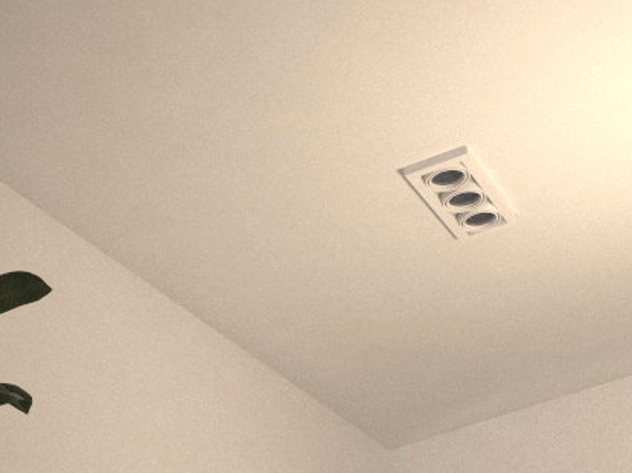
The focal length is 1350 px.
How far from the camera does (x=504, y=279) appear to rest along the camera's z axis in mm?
5930

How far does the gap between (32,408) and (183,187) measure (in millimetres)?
972

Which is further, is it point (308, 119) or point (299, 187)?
point (299, 187)

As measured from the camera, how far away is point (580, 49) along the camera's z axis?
14.8 ft

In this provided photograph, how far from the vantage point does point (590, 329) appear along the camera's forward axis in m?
6.55

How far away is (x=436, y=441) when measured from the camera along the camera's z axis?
750 cm

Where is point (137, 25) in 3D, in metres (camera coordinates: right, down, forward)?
(-0.53, -0.63, 4.09)

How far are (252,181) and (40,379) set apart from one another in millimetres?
1033

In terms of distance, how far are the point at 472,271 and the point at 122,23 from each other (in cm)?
229

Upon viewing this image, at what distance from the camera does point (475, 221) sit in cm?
540

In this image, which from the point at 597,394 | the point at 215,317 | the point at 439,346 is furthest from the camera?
the point at 597,394

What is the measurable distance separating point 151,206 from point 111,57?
90cm

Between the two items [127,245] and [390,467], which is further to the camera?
[390,467]

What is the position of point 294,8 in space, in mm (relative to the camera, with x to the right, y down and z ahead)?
(-63, -695, 4117)

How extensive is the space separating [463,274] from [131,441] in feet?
5.49

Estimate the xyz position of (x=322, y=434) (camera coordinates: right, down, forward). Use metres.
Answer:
(0.03, 0.98, 6.73)

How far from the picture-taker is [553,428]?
724 cm

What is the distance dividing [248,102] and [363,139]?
0.49 m

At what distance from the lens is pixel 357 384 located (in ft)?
22.0

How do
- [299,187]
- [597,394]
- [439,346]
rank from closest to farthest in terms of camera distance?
[299,187] < [439,346] < [597,394]

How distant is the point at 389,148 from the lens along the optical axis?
487 cm

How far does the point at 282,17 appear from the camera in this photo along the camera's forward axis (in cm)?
415

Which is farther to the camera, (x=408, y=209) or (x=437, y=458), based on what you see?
(x=437, y=458)
